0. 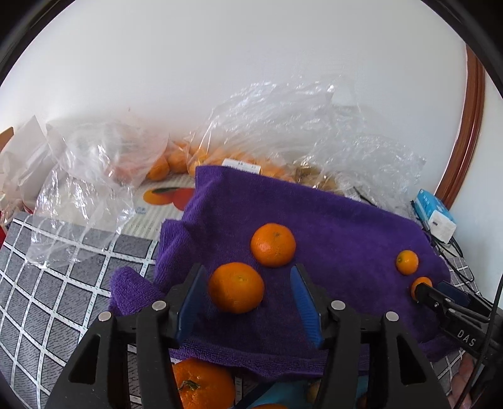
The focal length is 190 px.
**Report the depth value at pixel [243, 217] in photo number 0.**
That's 21.4 centimetres.

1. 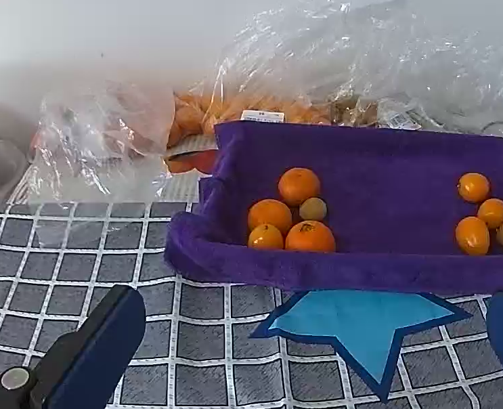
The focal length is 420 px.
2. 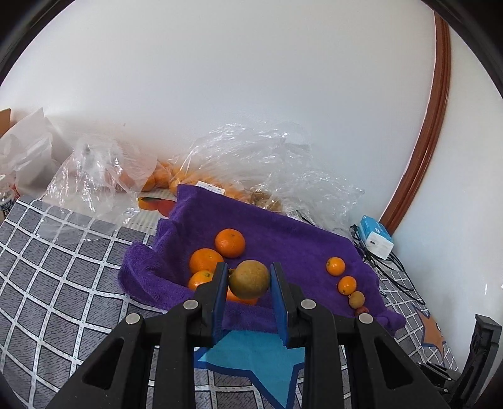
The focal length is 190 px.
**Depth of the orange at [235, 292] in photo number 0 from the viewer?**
The orange at [235, 292] in photo number 0 sits about 12.2 centimetres away.

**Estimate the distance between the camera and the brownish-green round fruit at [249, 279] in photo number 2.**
Somewhere near 10.5 centimetres.

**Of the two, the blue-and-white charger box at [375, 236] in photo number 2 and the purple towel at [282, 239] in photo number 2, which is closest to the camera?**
That would be the purple towel.

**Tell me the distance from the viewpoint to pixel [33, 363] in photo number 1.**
About 28.8 centimetres from the camera.

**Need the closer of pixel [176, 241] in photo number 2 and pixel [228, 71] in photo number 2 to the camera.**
Pixel [176, 241] in photo number 2, it seems.

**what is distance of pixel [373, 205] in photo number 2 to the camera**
Close to 57.5 centimetres.

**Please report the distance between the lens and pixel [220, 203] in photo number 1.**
Approximately 38.6 centimetres.

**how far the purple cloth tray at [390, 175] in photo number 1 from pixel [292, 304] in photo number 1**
Approximately 20.4 centimetres.

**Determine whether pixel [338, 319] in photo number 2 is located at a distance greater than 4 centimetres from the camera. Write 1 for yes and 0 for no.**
1

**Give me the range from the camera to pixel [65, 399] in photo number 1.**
Approximately 7.3 centimetres.

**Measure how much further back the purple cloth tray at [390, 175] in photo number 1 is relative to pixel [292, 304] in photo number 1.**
That's about 11.6 centimetres.

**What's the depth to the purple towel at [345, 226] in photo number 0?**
It's roughly 24.0 centimetres from the lens.

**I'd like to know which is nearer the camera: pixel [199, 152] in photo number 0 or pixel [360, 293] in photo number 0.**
Pixel [360, 293] in photo number 0 is nearer.

